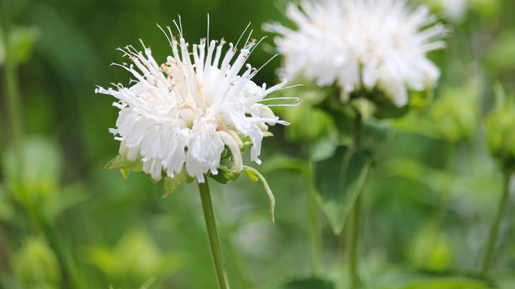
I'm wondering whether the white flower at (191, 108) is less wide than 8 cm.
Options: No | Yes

Yes

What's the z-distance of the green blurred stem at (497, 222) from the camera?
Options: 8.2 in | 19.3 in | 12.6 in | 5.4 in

12.6 in

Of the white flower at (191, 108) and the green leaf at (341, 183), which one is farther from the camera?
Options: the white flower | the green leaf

the green leaf

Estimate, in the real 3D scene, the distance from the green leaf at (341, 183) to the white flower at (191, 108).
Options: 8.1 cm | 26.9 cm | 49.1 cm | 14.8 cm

8.1 cm

